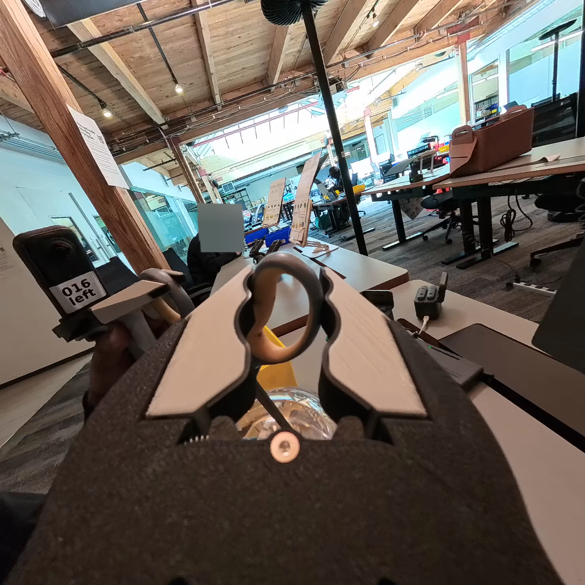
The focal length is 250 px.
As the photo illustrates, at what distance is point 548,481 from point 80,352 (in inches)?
186.69

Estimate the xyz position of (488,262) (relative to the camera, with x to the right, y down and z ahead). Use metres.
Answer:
(1.690, -0.262, 2.119)

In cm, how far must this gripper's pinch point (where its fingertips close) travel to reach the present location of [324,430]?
19.2

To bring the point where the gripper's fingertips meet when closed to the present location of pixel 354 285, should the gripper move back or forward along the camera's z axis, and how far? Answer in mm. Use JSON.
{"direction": "forward", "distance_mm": 683}

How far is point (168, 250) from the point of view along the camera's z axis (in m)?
2.473

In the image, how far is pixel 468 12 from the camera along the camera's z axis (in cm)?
498.3

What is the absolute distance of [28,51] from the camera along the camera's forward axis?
127.6 cm

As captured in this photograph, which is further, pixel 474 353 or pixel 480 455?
pixel 474 353

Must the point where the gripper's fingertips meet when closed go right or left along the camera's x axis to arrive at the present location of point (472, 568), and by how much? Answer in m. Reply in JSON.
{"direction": "right", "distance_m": 0.028}

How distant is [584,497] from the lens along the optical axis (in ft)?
0.814

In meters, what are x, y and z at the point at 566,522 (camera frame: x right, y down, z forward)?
(0.265, 0.223, 0.238)

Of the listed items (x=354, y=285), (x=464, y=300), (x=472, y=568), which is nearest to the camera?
(x=472, y=568)

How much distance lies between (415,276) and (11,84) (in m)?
5.211

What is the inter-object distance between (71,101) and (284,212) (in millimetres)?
3599

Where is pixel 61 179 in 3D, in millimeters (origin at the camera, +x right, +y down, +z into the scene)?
(-4026, -1958, 4269)

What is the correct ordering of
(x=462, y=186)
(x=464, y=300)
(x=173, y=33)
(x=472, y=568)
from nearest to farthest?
(x=472, y=568) → (x=464, y=300) → (x=462, y=186) → (x=173, y=33)

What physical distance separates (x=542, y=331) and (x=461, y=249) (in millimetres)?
2710

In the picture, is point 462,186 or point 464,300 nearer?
point 464,300

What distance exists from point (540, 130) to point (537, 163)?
2215 mm

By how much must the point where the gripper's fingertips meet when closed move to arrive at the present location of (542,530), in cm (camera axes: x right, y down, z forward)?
(24.3, 24.6, 8.6)

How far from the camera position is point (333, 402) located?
74mm

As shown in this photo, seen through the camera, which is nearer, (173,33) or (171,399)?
(171,399)

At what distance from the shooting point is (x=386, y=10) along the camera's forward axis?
451.2cm

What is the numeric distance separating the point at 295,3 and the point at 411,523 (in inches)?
73.12

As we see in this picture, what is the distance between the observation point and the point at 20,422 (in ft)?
8.022

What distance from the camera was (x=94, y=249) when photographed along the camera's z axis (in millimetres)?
4346

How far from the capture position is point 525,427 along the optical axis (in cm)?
31.9
